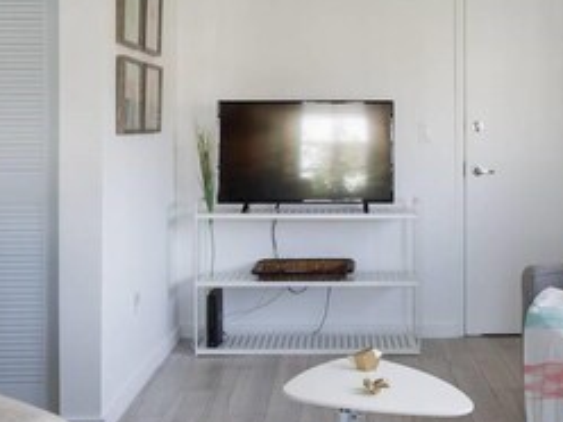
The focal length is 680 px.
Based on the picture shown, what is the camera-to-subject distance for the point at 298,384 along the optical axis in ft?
6.43

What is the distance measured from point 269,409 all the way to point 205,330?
100 cm

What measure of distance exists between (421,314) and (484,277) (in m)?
0.44

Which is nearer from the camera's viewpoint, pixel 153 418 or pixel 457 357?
pixel 153 418

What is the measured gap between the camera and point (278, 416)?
3.04 meters

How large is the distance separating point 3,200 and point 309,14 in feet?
6.55

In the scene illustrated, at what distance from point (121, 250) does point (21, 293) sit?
427 millimetres

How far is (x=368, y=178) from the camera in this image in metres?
3.82

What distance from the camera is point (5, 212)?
117 inches

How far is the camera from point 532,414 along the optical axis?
2500 mm

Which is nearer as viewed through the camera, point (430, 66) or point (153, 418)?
point (153, 418)

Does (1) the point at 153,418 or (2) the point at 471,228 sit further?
(2) the point at 471,228

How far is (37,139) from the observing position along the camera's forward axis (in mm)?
2921

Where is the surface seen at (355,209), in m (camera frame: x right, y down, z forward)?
(0.43, -0.02, 3.90)

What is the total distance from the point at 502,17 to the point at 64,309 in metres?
2.85

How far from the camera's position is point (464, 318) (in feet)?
13.4

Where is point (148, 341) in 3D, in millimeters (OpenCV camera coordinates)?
(-652, 641, 3602)

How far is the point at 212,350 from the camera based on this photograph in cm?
387

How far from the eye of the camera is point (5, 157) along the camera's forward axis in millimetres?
2948

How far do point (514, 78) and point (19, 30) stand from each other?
8.80ft

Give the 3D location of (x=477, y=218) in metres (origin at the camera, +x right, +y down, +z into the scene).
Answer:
(1.19, 0.04, 4.02)
